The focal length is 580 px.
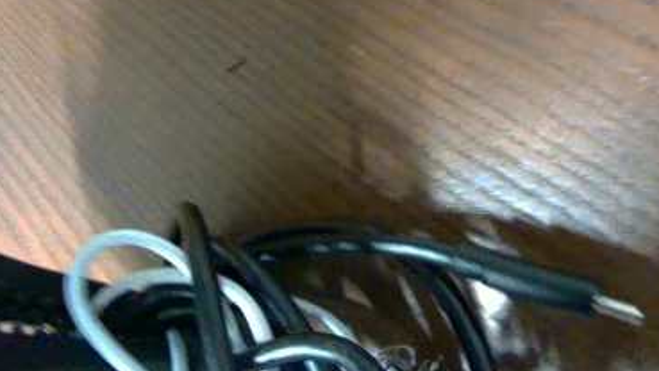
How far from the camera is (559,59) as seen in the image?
3.99 inches

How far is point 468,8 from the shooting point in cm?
11.2

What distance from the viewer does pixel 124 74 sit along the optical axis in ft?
0.591

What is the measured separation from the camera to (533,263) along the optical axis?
4.15 inches

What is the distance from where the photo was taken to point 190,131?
0.536 ft

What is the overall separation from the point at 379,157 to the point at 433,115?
16 millimetres

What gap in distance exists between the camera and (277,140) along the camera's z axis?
14.4 cm

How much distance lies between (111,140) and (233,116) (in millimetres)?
54

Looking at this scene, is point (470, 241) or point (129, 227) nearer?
point (470, 241)

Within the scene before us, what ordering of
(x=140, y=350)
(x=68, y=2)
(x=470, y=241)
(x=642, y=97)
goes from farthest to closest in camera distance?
(x=68, y=2), (x=140, y=350), (x=470, y=241), (x=642, y=97)

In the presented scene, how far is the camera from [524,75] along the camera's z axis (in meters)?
0.105

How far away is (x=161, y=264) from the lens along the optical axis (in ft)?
0.570

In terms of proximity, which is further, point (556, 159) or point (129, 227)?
point (129, 227)

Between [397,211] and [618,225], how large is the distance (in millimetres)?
45

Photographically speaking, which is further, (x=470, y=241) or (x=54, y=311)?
(x=54, y=311)

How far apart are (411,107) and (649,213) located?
5.0cm

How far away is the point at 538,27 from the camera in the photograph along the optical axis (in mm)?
103

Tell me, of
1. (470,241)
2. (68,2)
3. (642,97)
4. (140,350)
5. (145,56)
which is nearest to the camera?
(642,97)

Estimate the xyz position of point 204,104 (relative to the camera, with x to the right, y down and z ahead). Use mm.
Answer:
(-33, -21, 159)

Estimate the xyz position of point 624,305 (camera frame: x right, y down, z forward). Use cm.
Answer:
(5.2, 2.1, 9.6)

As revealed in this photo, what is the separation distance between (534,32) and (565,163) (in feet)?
0.080

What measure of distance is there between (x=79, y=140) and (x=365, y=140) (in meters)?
0.113

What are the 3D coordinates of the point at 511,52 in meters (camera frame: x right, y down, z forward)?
(0.034, -0.025, 0.107)
